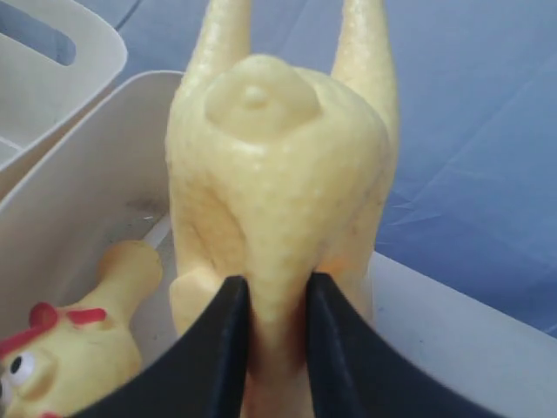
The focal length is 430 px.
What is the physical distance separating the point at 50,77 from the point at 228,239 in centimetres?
29.2

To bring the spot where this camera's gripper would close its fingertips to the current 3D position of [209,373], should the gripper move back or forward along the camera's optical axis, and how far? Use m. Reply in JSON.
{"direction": "back", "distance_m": 0.049}

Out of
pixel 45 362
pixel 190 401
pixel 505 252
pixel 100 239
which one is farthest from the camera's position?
pixel 505 252

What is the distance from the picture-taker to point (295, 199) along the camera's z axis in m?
0.107

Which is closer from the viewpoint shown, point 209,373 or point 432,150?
point 209,373

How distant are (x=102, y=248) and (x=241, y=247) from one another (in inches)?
10.01

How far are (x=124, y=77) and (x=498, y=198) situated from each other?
468 mm

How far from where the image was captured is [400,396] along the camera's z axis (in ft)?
0.206

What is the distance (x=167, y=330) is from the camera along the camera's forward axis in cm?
32.6

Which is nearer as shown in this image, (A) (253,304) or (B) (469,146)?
(A) (253,304)

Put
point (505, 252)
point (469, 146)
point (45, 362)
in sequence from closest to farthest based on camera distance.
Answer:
1. point (45, 362)
2. point (469, 146)
3. point (505, 252)

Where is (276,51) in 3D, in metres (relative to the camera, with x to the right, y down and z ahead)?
(-0.001, -0.159, 0.492)

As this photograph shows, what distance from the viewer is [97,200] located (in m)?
0.293

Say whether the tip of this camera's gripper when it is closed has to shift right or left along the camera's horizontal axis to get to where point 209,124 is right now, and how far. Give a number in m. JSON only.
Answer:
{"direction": "left", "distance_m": 0.017}

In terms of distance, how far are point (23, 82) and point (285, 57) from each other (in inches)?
10.48

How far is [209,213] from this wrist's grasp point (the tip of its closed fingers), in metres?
0.032

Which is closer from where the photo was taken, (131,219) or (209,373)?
(209,373)

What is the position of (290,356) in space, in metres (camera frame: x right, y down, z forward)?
(0.004, 0.047, 0.122)

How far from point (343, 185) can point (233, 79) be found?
39 millimetres

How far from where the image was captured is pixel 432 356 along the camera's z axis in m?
0.422

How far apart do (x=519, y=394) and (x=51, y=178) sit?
0.472 metres

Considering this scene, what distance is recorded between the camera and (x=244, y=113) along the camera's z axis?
0.107 m

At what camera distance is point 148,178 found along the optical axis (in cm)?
34.6

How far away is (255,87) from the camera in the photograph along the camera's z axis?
10.6cm

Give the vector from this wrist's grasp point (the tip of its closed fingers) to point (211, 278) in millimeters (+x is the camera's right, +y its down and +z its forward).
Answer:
(-20, -4, 15)

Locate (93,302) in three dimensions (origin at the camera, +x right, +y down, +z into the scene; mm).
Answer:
(-88, 54, 208)

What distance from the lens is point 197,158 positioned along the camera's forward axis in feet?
0.379
